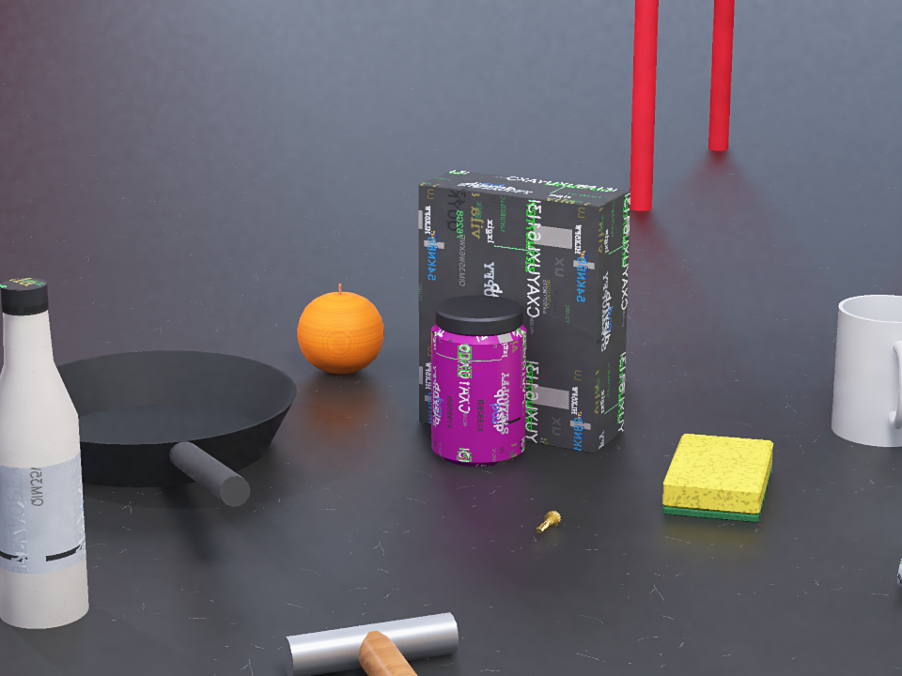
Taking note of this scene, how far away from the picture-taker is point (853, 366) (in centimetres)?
169.1

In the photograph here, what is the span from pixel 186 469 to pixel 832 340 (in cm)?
73.7

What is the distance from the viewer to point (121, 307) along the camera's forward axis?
2085 mm

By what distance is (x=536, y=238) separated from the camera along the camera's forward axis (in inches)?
64.98

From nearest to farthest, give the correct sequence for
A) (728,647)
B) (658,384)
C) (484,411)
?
(728,647) < (484,411) < (658,384)

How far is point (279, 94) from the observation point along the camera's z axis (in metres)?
3.23

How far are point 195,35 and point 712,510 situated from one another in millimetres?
2465

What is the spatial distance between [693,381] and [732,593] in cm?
46.6

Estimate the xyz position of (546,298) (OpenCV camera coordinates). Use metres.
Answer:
(0.078, -0.033, 1.661)

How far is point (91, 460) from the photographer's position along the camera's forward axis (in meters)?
1.59

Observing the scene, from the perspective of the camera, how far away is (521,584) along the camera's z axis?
142.9 centimetres

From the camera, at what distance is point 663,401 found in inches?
71.11

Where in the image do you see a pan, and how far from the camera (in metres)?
(174, 413), 1.761 metres

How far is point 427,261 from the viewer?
1.71m

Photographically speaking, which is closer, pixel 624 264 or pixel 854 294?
pixel 624 264

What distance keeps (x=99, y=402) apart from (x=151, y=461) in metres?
0.20

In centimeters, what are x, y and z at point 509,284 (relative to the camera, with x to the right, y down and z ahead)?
(4.8, -4.4, 167.4)

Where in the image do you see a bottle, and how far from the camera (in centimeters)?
(38, 472), 132.7 centimeters

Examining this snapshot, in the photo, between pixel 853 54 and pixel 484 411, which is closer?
pixel 484 411
